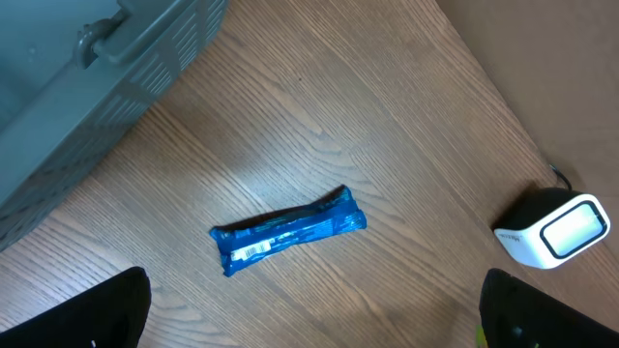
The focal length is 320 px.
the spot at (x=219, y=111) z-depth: 38.4 centimeters
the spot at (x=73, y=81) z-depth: 16.0 centimeters
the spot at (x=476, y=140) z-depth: 49.2 centimeters
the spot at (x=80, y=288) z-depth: 36.2 centimeters
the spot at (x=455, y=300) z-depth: 51.2 centimeters
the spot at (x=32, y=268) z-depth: 34.7 centimeters
